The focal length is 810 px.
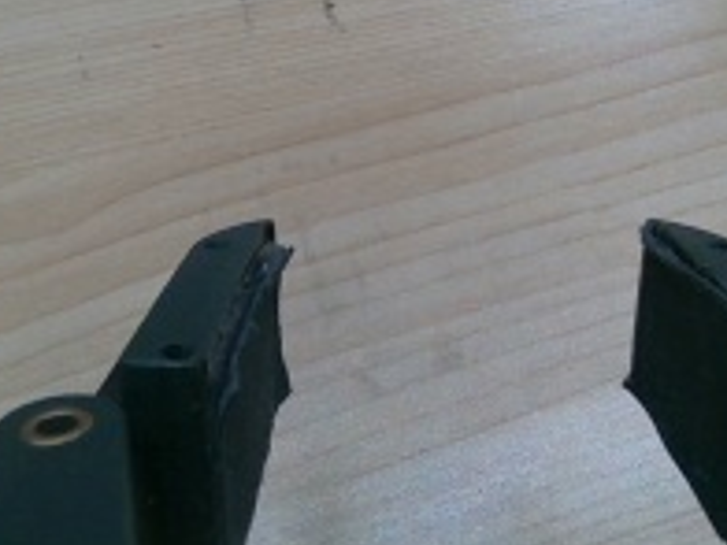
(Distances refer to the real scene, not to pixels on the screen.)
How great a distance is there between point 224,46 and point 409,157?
0.191ft

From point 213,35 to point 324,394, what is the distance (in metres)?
0.101

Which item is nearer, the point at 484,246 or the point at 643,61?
the point at 484,246

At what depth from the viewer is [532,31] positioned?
20.0cm

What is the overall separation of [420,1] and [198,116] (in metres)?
0.066

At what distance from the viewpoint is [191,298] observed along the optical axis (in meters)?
0.086

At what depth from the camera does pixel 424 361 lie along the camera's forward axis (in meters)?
0.156

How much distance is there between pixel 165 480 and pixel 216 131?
12.3 cm

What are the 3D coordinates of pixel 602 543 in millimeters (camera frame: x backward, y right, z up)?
(-138, 41, -46)

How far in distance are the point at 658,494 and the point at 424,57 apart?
113 millimetres

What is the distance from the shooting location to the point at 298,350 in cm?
15.9

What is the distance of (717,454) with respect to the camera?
83mm

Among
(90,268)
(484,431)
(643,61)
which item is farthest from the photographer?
(643,61)

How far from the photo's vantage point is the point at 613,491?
14.2cm

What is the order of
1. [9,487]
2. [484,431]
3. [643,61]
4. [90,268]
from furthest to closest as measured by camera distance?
1. [643,61]
2. [90,268]
3. [484,431]
4. [9,487]

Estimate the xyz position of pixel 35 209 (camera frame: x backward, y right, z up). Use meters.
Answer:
(-0.178, -0.072, 0.014)

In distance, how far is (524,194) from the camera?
0.574 ft

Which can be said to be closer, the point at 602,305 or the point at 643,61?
the point at 602,305

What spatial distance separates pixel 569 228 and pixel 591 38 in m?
0.058

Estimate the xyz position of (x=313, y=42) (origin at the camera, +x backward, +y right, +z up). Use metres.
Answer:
(-0.200, -0.012, 0.058)

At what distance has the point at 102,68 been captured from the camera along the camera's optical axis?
0.198 metres

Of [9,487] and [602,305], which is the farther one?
[602,305]

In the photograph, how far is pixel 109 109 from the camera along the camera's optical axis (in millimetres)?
192
